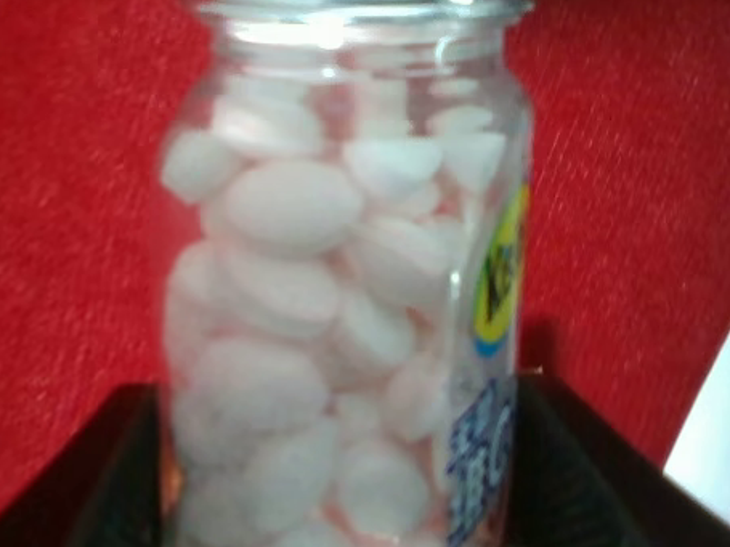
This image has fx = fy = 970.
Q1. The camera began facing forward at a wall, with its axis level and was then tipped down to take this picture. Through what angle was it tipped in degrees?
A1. Approx. 68°.

